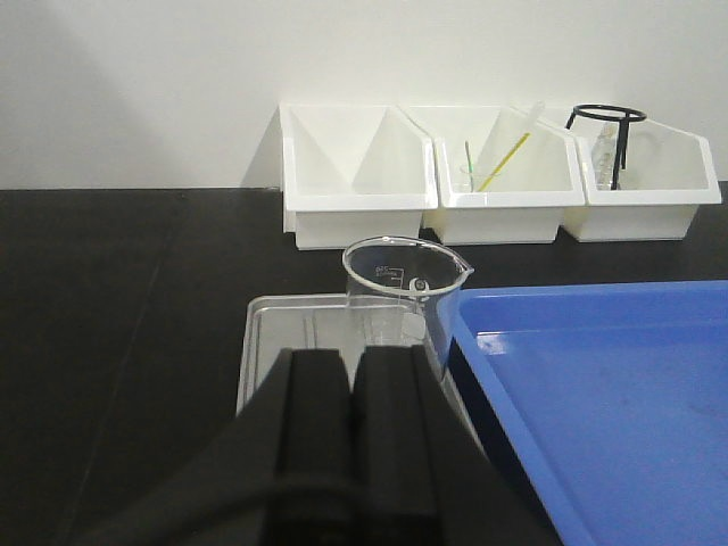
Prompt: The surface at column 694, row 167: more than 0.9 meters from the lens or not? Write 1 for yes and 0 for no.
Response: 0

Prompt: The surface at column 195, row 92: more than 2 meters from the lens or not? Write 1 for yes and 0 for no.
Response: 0

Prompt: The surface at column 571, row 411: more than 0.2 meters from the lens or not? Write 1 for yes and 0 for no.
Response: 1

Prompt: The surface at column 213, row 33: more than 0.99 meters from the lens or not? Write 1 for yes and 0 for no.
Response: 0

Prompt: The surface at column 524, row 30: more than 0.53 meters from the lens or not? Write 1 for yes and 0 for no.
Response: 1

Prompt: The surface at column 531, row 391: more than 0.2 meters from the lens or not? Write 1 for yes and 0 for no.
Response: 1

